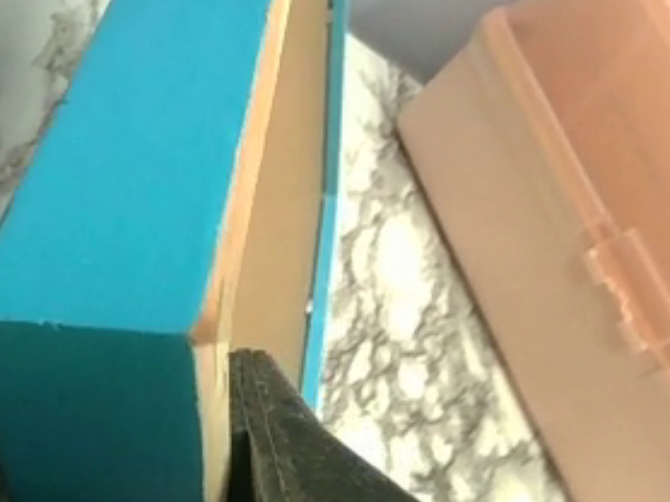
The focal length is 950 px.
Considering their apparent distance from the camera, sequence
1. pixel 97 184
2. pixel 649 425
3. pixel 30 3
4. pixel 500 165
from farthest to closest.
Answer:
pixel 500 165 → pixel 649 425 → pixel 30 3 → pixel 97 184

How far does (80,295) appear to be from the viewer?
2.93 inches

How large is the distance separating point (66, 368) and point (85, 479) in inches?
0.58

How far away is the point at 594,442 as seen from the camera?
625mm

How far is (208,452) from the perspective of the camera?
0.084 meters

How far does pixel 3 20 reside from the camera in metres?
0.511

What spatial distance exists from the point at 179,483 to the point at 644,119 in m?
0.553

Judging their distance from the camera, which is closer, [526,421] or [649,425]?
[649,425]

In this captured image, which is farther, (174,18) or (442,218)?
(442,218)

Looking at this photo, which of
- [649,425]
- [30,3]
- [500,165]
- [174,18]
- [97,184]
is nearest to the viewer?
[97,184]

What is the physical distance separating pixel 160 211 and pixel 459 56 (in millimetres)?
611

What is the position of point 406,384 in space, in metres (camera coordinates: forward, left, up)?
(0.594, -0.042, -0.082)

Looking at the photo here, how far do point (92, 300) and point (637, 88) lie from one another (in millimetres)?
566

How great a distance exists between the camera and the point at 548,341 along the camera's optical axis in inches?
25.13

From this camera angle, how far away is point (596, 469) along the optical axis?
626 mm

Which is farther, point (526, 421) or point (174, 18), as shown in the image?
point (526, 421)

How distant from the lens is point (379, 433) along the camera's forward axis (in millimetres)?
556

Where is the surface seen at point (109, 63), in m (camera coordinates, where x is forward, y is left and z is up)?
(0.097, 0.024, 0.020)

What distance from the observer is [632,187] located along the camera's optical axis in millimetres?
598

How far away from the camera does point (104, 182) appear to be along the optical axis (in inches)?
3.31

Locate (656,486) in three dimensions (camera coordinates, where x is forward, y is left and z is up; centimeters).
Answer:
(59.7, -18.9, -14.0)
